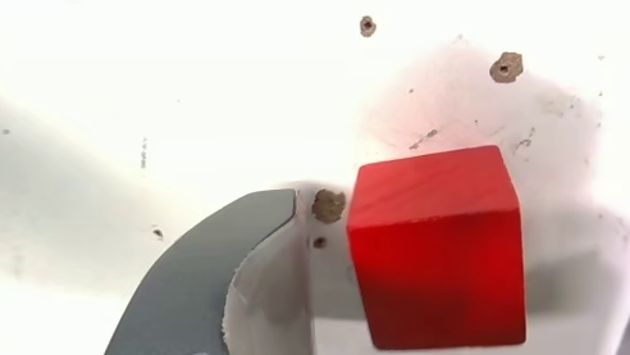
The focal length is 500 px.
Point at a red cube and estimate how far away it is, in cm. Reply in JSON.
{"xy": [438, 247], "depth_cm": 11.4}
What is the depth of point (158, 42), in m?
0.146
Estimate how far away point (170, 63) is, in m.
0.149
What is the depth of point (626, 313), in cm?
16.2
